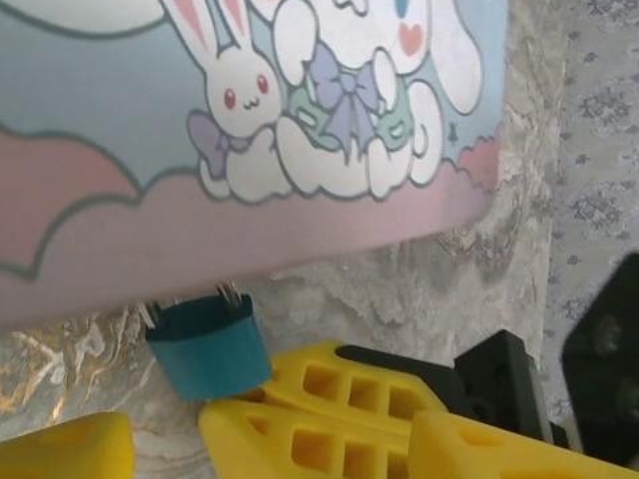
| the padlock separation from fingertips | 2.8 centimetres |
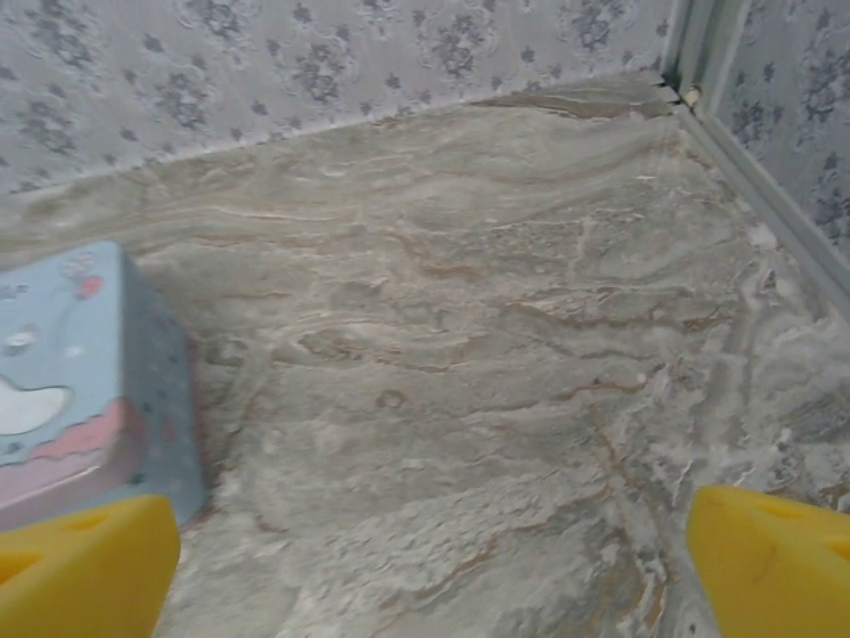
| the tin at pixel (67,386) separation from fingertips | 17.8 centimetres |
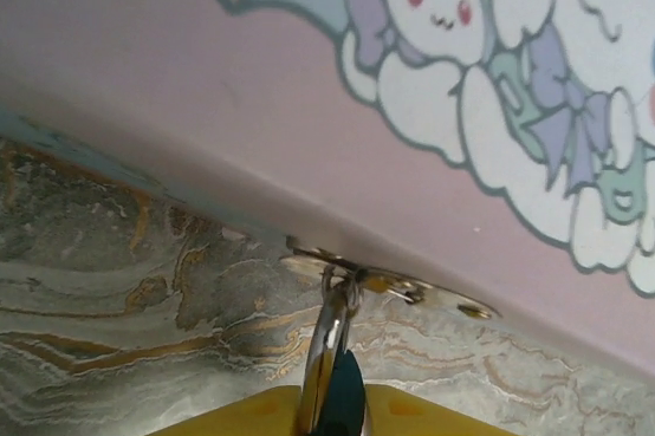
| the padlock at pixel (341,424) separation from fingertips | 1.5 centimetres |
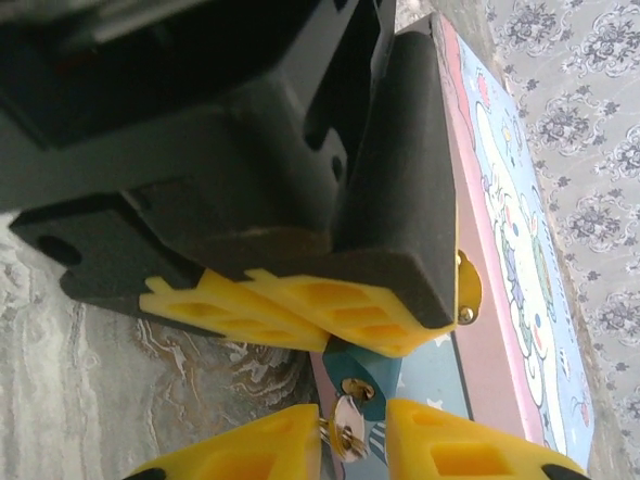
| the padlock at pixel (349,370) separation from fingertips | 1.1 centimetres |
